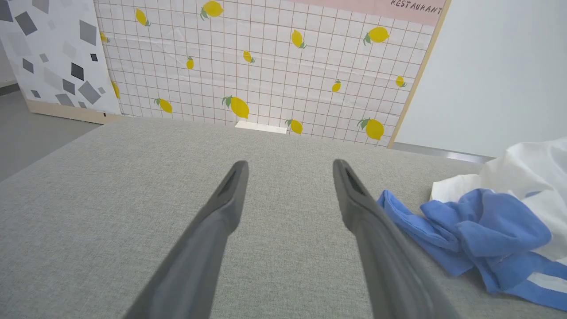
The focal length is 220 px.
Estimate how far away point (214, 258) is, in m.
0.069
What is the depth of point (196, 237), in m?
0.067
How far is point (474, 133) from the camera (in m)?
1.052
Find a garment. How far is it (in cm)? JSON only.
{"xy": [481, 231], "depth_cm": 18.9}
